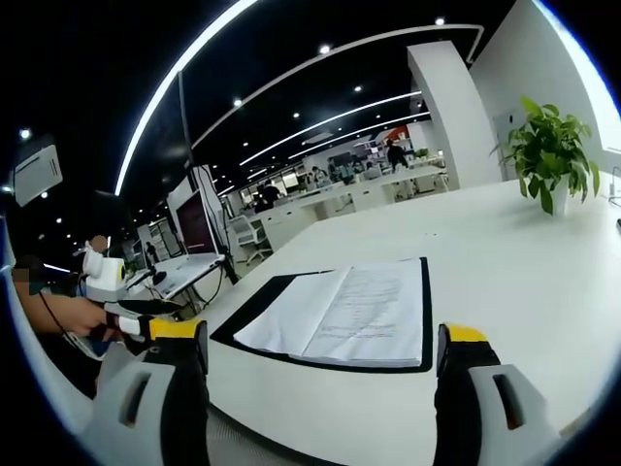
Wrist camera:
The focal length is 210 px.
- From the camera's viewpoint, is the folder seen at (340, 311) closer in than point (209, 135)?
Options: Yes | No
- Yes
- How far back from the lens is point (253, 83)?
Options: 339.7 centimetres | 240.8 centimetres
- 240.8 centimetres
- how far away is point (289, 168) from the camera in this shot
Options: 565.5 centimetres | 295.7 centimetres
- 565.5 centimetres
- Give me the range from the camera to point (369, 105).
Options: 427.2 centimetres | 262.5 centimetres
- 427.2 centimetres
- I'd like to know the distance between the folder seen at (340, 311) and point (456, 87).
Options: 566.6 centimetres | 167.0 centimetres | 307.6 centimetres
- 307.6 centimetres
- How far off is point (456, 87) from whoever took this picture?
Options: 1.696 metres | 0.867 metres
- 1.696 metres
